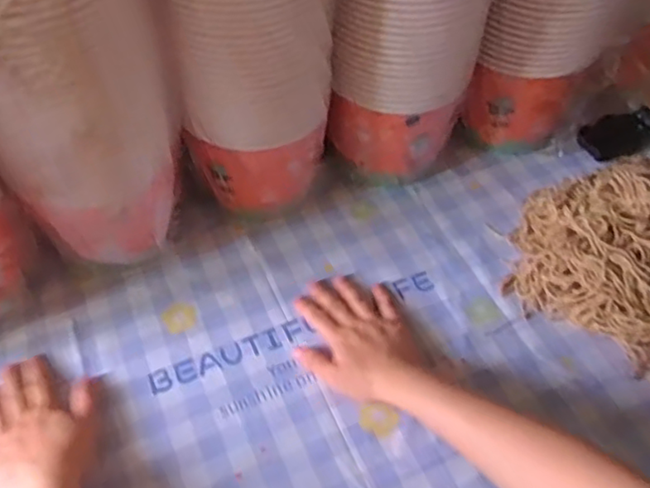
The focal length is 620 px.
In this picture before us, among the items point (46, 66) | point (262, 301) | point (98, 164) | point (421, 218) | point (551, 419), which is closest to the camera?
point (46, 66)

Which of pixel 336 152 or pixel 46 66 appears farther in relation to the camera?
pixel 336 152

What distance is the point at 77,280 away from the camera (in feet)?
2.180

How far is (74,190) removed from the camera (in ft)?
1.667

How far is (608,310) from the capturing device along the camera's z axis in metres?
0.623

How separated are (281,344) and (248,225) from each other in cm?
15.9

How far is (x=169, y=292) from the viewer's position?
0.657m

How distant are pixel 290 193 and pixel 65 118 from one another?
0.286 meters

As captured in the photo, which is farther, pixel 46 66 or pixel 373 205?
pixel 373 205

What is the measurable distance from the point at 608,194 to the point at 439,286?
0.654 feet

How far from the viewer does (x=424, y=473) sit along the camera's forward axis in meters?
0.550

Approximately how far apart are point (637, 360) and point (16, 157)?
1.954ft

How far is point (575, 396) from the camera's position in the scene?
1.942 feet

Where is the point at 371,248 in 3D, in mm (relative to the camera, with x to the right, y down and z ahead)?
(50, 4, 694)

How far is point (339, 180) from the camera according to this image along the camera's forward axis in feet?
2.400

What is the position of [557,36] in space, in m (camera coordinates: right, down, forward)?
(0.236, -0.213, 0.636)

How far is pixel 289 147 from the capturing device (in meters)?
0.627

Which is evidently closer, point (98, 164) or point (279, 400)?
point (98, 164)

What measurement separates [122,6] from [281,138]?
0.703 feet

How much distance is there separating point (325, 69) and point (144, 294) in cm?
30.4

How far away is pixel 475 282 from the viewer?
2.215 ft

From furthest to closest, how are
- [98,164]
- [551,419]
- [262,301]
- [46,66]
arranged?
1. [262,301]
2. [551,419]
3. [98,164]
4. [46,66]

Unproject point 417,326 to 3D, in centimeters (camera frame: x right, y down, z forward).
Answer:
(9.2, 8.3, 63.6)
